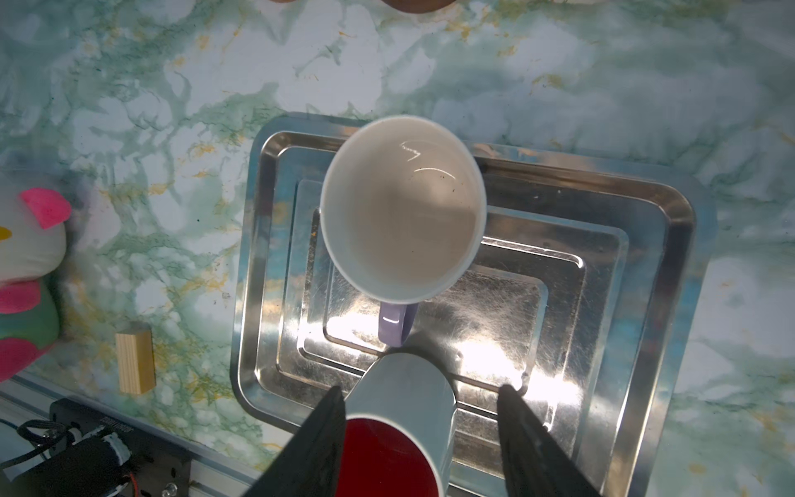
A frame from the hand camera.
Input: Would someone who claims the metal tray at x=645, y=214 lies left of the image centre be mistaken?
Output: yes
Input: If the robot kept only the right half of the image, would the part of the metal tray at x=645, y=214 still be visible?
Output: yes
